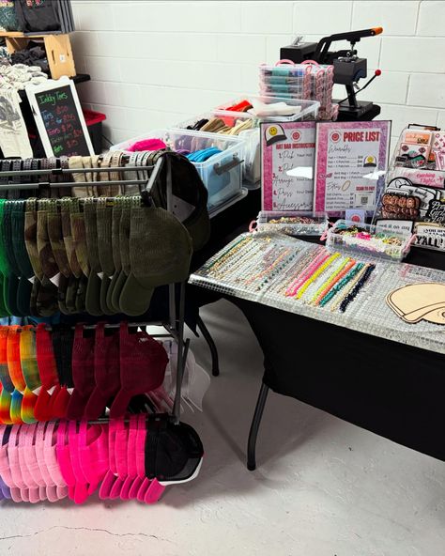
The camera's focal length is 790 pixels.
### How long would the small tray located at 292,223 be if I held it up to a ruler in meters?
~0.22 meters

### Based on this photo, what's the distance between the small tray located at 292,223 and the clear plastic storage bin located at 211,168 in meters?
~0.30 meters

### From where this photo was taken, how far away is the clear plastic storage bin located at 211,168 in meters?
~2.42 meters

